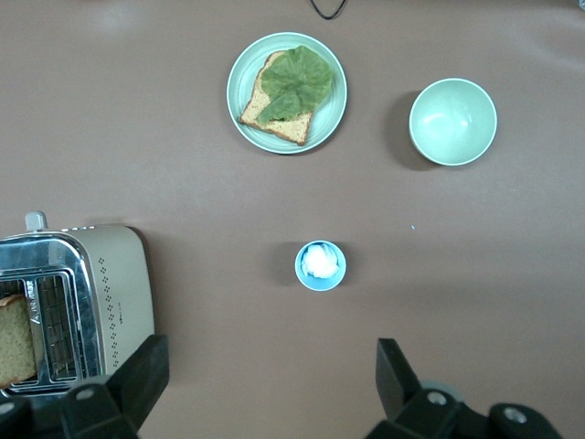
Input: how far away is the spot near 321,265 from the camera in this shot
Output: Somewhere near 60.1 cm.
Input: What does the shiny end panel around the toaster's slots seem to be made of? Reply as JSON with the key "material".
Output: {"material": "metal"}
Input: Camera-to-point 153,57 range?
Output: Estimated at 61.3 cm.
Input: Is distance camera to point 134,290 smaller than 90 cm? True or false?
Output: True.
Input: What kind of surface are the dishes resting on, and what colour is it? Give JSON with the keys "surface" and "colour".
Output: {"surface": "smooth, plain tabletop or counter", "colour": "greyish brown"}
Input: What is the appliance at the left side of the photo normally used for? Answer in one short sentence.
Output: It is normally used for toasting slices of bread.
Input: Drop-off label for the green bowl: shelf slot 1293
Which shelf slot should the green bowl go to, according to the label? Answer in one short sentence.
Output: The green bowl should go to shelf slot 1293.
